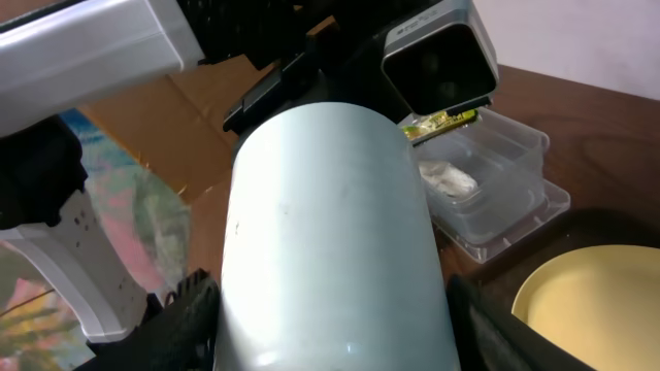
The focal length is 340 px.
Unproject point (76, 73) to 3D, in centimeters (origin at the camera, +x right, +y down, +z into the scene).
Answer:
(-15.9, -7.0, 21.1)

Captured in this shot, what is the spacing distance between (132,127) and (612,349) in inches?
38.67

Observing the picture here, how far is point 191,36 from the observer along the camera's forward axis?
7.89 inches

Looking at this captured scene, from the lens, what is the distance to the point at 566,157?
1.457 ft

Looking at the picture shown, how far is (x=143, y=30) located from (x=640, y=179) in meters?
0.51

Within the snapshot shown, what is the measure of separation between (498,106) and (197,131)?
728 mm

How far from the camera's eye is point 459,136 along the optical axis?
55.6 cm

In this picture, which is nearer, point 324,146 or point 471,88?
point 324,146

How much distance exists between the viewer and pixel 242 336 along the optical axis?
0.07 m

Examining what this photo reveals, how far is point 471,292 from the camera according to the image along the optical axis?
0.08 m

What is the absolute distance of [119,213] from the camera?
0.98 metres

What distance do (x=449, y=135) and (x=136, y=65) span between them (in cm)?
49.8

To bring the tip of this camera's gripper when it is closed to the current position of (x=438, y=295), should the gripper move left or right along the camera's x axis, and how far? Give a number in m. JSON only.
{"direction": "right", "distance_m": 0.029}

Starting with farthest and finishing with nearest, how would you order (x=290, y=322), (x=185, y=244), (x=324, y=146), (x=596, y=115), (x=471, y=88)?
(x=185, y=244), (x=596, y=115), (x=471, y=88), (x=324, y=146), (x=290, y=322)

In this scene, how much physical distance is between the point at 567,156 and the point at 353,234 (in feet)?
1.59

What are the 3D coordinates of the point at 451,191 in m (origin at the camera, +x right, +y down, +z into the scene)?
(0.172, 0.010, 0.463)

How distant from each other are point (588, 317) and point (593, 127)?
0.28 m

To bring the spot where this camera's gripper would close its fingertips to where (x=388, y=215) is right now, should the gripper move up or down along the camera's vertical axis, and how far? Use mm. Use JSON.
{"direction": "up", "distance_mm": 26}

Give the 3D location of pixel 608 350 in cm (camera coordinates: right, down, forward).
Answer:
(24.3, 14.4, 28.5)

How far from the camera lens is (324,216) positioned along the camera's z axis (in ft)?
0.27

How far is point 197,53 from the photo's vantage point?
207mm

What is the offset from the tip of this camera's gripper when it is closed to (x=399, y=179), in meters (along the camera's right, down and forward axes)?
(0.021, -0.036, 0.002)

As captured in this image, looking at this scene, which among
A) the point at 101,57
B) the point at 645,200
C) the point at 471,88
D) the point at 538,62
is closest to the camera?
the point at 471,88

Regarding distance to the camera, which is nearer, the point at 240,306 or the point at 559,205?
the point at 240,306

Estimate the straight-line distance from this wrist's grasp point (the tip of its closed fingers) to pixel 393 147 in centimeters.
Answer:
5.1

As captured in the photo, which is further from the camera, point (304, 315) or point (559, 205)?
point (559, 205)

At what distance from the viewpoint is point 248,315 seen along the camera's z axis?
0.07 meters
